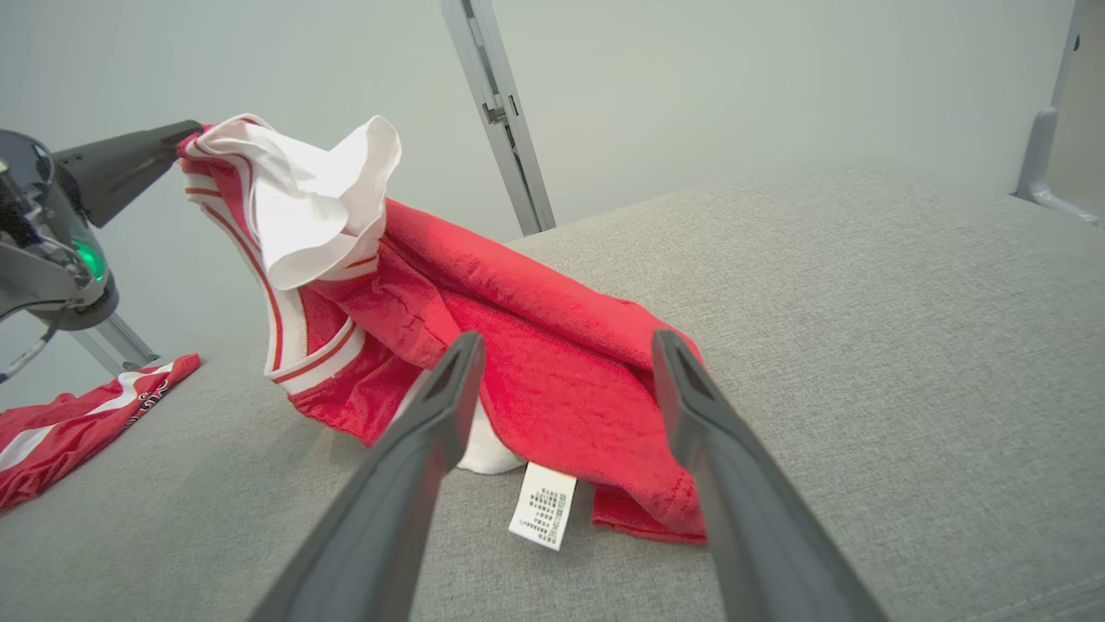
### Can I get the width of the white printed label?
2.4cm.

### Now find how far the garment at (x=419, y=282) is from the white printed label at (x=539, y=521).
13.9cm.

